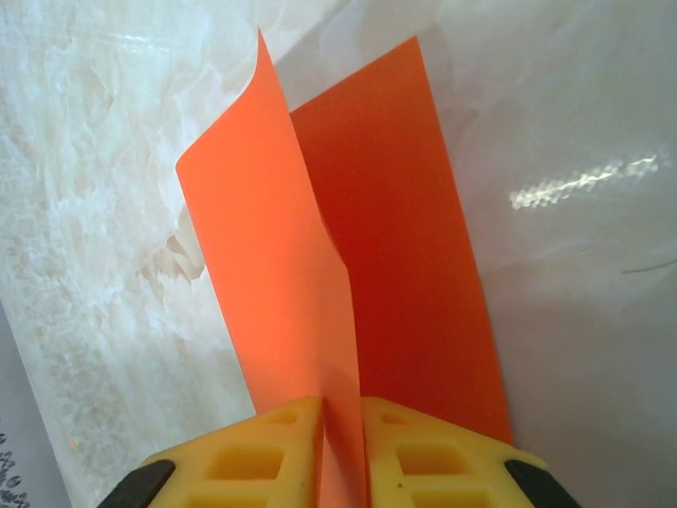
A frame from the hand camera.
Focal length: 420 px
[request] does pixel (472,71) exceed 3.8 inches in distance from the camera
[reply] No
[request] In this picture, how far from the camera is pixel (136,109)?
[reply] Roughly 6.4 inches
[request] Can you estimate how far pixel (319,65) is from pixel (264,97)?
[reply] Roughly 0.7 inches
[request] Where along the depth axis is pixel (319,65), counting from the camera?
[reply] Roughly 3.9 inches
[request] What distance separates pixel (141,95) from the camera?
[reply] Roughly 6.2 inches
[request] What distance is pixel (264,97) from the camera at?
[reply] Roughly 4.3 inches
